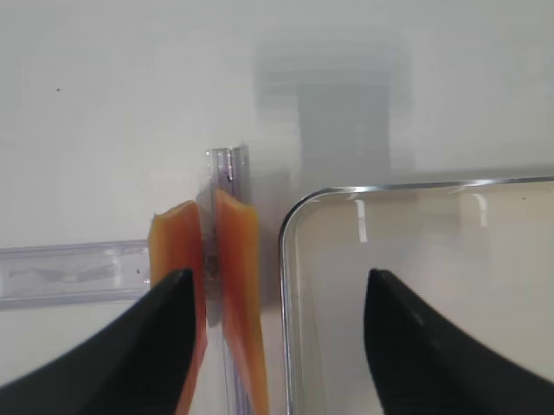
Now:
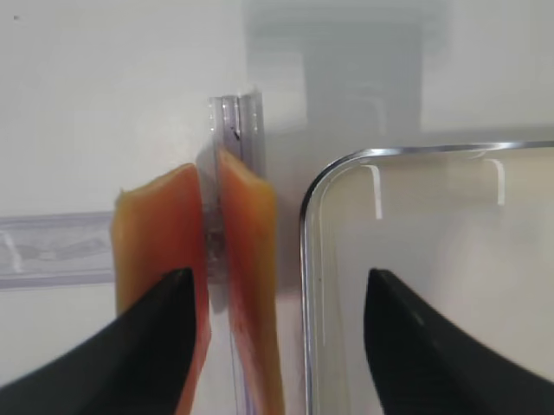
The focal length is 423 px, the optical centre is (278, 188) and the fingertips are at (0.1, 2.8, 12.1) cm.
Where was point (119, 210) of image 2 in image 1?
[153, 226]
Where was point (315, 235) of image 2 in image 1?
[292, 258]
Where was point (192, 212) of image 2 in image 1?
[194, 239]
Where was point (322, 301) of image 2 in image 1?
[299, 314]
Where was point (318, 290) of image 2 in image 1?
[296, 306]
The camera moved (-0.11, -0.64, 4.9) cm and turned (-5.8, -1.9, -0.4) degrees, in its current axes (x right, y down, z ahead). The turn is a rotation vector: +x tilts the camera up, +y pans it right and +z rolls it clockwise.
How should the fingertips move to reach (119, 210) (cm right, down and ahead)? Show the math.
Same point in image 1: (153, 226)
Lens distortion: small
Without the rotation = (153, 226) rotated by (5.8, 1.9, 0.4) degrees = (168, 182)
Parallax in x = 168 - 119 = 49 px
Pixels from centre = 168 - 278 = -110 px
Depth = (focal length × move right - pixels from centre × move ahead) / parallax = (423 × (-0.11) - (-110) × 4.9) / 49 = (-46.53 - (-539)) / 49 = 492.47 / 49 = 10.1 cm
Right of the camera = (x - centre x) × depth / focal length = (119 - 278) × 10.1 / 423 = -3.8 cm
Down from the camera = (y - centre y) × depth / focal length = (210 - 188) × 10.1 / 423 = 0.5 cm
From the fingertips = (right, down, depth) - fingertips = (-3.8, 0.5, 10.1) - (0.1, 2.8, 12.1) = (-3.9, -2.3, -2.0) cm
Is that point where the fingertips would close? no
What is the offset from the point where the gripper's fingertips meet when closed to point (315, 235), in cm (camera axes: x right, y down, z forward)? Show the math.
Same point in image 1: (292, 258)
Lens distortion: small
Without the rotation = (292, 258) rotated by (5.8, 1.9, 0.4) degrees = (305, 215)
Parallax in y = 215 - 235 = -20 px
Pixels from centre = 215 - 188 = 27 px
Depth = (focal length × move down - pixels from centre × move ahead) / parallax = (423 × (-0.64) - 27 × 4.9) / (-20) = (-270.72 - 132.3) / (-20) = -403.02 / (-20) = 20.2 cm
Right of the camera = (x - centre x) × depth / focal length = (315 - 278) × 20.2 / 423 = 1.8 cm
Down from the camera = (y - centre y) × depth / focal length = (235 - 188) × 20.2 / 423 = 2.2 cm
From the fingertips = (right, down, depth) - fingertips = (1.8, 2.2, 20.2) - (0.1, 2.8, 12.1) = (1.7, -0.6, 8.1) cm
Is that point where the fingertips would close? no
